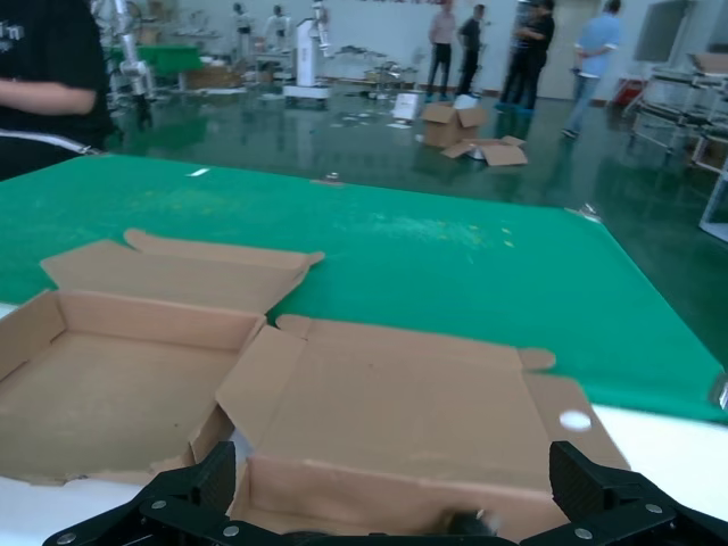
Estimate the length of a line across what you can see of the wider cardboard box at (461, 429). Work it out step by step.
Actual size ≈ 29.9 cm
Edge pixels: (233, 421), (607, 435)
Size in the image = sqrt((607 - 233)^2 + (435 - 421)^2) = 374 px
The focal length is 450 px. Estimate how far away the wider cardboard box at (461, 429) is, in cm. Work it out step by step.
Distance = focal length * actual size / size in the image = 450 * 29.9 / 374 = 36.0 cm
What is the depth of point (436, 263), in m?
0.69
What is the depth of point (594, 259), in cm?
72.6
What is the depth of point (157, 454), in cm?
36.7
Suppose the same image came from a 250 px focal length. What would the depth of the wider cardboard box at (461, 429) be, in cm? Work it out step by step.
Distance = focal length * actual size / size in the image = 250 * 29.9 / 374 = 20.0 cm
